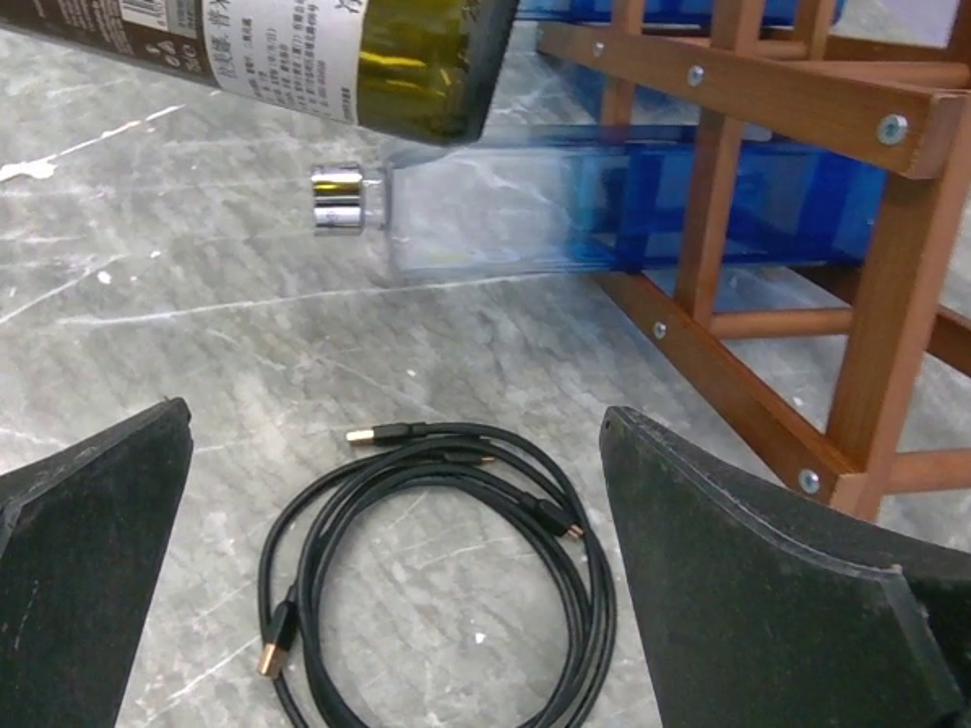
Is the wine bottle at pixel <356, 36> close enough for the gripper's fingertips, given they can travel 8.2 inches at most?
yep
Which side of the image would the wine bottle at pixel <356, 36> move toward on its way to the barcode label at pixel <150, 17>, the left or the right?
left
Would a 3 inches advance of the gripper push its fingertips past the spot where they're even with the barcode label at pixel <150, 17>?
nope
